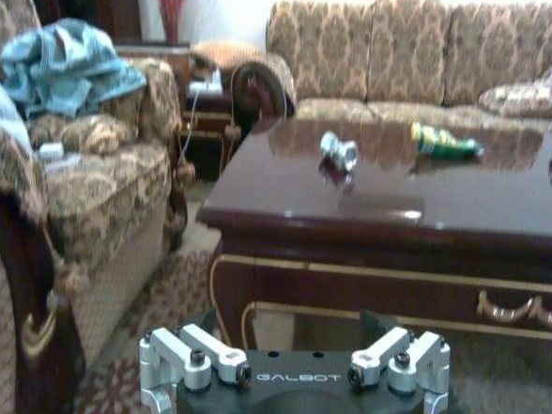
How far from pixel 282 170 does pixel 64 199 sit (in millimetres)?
595

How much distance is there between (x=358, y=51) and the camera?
86.68 inches

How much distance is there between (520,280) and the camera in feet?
2.165

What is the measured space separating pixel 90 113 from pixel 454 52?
223.5 centimetres

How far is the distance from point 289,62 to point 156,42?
3.042 ft

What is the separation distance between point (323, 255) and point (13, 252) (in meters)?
0.681

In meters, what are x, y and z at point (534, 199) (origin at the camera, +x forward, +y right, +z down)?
(0.738, 0.624, -0.013)

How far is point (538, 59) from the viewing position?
6.723 feet

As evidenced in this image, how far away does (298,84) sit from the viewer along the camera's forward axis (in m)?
2.261

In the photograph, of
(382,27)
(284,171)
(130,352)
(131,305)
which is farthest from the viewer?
(382,27)

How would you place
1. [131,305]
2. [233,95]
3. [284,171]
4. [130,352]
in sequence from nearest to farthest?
[284,171]
[130,352]
[131,305]
[233,95]

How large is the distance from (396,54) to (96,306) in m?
2.145

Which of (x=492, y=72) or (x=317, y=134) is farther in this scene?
(x=492, y=72)

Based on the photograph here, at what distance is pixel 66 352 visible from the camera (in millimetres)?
788

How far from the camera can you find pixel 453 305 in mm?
680

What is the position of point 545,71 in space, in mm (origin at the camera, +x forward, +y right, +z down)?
(2060, 1802, -675)

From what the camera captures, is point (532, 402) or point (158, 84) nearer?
point (532, 402)

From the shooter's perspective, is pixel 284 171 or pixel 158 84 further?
pixel 158 84

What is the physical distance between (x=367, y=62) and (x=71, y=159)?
1.914 metres

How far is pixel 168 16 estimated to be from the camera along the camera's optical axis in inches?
94.78

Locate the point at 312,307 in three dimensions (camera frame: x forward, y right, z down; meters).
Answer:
(0.720, 0.085, 0.178)

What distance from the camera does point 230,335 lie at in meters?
0.760

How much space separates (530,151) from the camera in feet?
3.388
